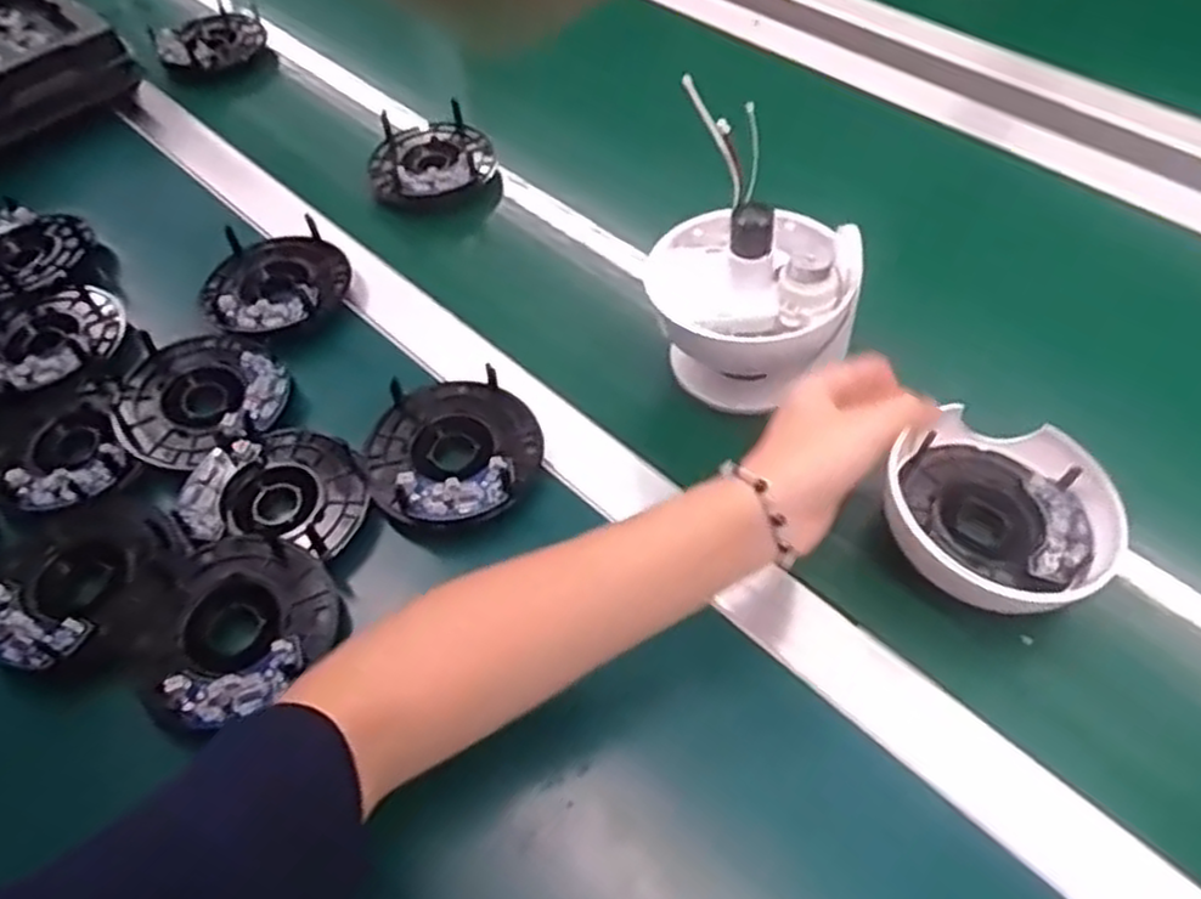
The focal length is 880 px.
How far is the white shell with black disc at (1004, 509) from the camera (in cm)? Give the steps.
Endpoints: (883, 509), (1125, 509)
True span ≈ 12.7 cm
Span in pixels = 1125 − 883 = 242 px
Depth = focal length × true span / span in pixels = 880 × 12.7 / 242 = 46.2 cm
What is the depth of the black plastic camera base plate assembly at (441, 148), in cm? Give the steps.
Endpoints: (367, 166), (499, 166)
True span ≈ 10.4 cm
Span in pixels = 499 − 367 = 132 px
Depth = focal length × true span / span in pixels = 880 × 10.4 / 132 = 69.3 cm
